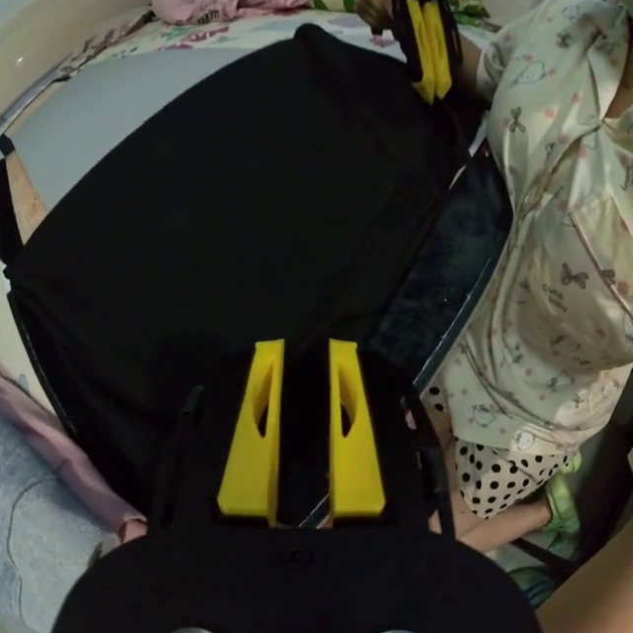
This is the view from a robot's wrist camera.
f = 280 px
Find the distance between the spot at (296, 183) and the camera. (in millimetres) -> 287 mm
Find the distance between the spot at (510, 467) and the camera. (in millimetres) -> 416 mm
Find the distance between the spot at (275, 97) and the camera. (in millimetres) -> 347 mm
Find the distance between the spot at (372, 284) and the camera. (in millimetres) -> 248 mm
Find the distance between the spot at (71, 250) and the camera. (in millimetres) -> 279 mm
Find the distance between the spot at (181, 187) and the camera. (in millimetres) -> 296 mm
